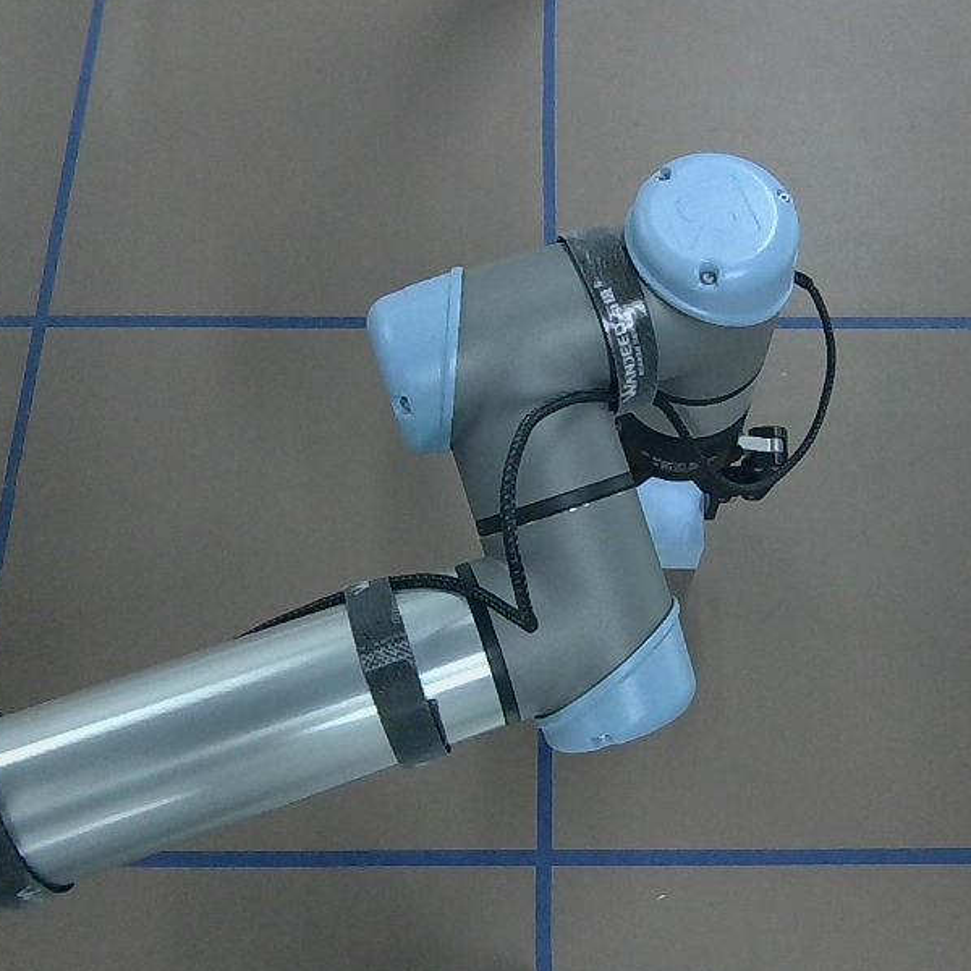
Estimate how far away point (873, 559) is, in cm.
83.2
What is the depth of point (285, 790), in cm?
47.2
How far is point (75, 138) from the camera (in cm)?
94.8
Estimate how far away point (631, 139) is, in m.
0.97
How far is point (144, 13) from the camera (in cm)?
98.7
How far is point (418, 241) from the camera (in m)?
0.93
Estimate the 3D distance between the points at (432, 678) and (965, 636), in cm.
48.3
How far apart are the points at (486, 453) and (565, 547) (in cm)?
5.3
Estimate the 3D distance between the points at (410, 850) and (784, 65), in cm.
71.2
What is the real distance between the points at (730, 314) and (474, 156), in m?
0.52
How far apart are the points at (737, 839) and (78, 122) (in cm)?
78.4
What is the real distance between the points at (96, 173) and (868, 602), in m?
0.71
